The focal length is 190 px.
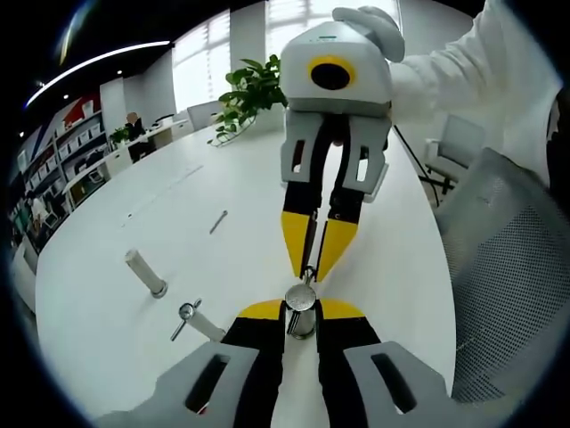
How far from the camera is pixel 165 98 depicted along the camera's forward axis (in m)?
2.87

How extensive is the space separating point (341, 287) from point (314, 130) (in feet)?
0.50

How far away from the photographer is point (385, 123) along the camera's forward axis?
116mm

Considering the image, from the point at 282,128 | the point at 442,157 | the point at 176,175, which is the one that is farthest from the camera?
the point at 442,157

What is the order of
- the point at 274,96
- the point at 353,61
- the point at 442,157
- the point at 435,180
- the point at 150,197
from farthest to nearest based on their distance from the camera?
the point at 435,180, the point at 442,157, the point at 274,96, the point at 150,197, the point at 353,61

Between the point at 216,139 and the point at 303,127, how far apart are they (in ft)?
2.43

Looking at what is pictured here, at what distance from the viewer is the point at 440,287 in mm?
166

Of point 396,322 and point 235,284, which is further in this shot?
point 235,284

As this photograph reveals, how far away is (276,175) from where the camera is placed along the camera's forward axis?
0.40 m

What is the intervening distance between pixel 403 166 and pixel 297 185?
44.2cm

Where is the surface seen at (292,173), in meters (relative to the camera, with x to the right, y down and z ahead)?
(-0.003, -0.031, 0.133)

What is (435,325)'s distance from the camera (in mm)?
132

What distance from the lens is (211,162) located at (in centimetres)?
48.9

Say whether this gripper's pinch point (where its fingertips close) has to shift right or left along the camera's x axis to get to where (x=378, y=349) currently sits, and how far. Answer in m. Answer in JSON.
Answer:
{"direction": "right", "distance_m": 0.027}

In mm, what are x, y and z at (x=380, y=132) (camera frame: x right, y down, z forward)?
(60, -61, 117)

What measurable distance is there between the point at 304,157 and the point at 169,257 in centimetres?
22.5

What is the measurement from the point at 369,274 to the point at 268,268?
0.375ft

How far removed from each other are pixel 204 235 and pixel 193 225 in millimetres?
39

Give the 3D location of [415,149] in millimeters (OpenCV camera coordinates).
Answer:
(1471, -842, 1903)

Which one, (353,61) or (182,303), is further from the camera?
(182,303)

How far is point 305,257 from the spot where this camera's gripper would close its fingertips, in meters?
0.03

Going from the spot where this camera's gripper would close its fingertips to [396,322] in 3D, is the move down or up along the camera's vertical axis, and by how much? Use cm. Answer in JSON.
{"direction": "down", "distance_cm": 4.5}

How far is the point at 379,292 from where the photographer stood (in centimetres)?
17.4

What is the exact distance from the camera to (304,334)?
0.462ft

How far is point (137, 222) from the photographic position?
0.28m

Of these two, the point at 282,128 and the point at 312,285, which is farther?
the point at 282,128

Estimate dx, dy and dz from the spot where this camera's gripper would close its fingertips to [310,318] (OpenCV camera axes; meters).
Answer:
(0.006, 0.017, 0.011)
